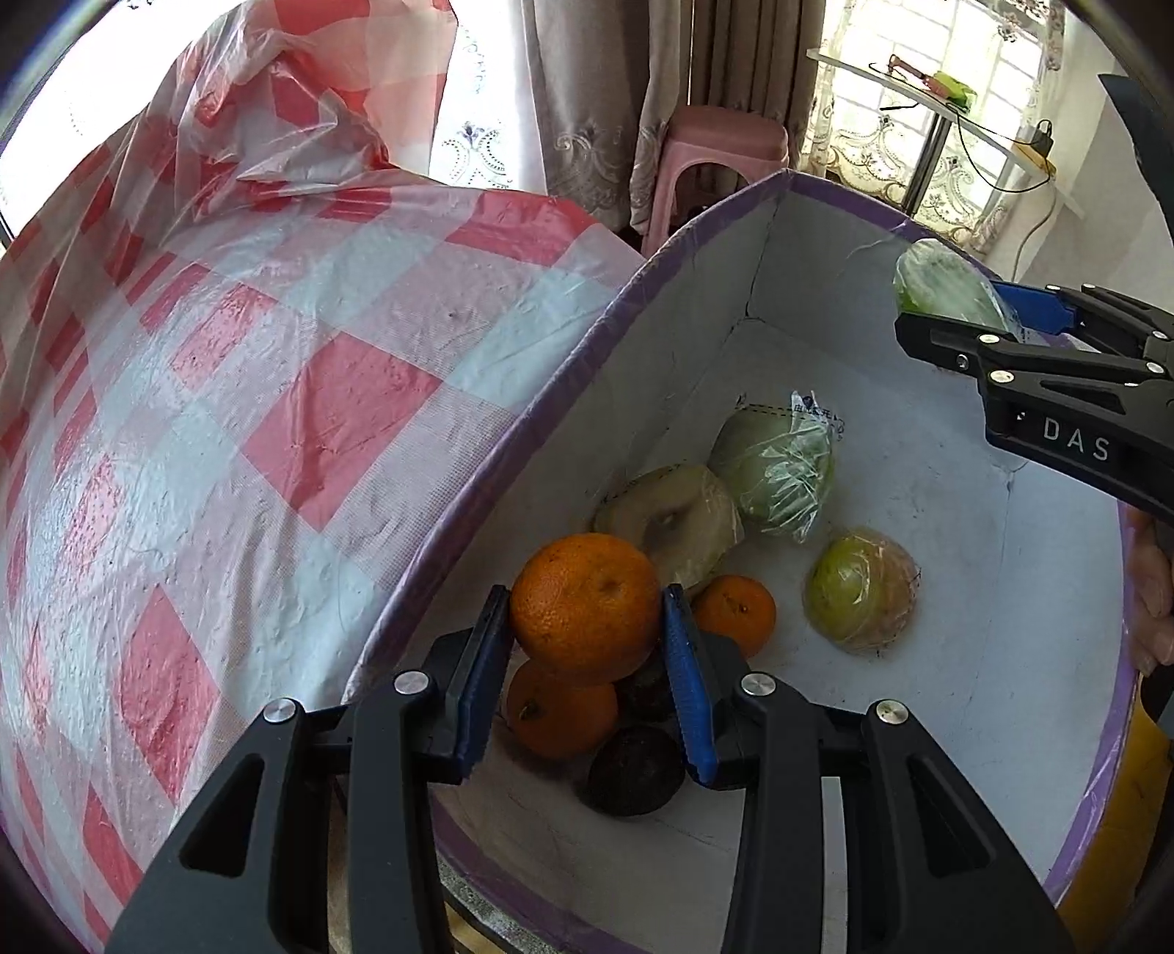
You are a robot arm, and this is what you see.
### Does the red-and-white checked plastic cloth near column 271, row 356 need to be pushed right or left to be horizontally centred in the photo?
right

### In terms of the image's left and right, which way does the red-and-white checked plastic cloth near column 271, row 356 go to reach the fruit near column 585, row 601?
right

### Is the fruit near column 585, row 601 over 8 centimeters across?
no

### To place the red-and-white checked plastic cloth near column 271, row 356 at the fruit near column 585, row 601, would a person move it down or up in the picture?
down

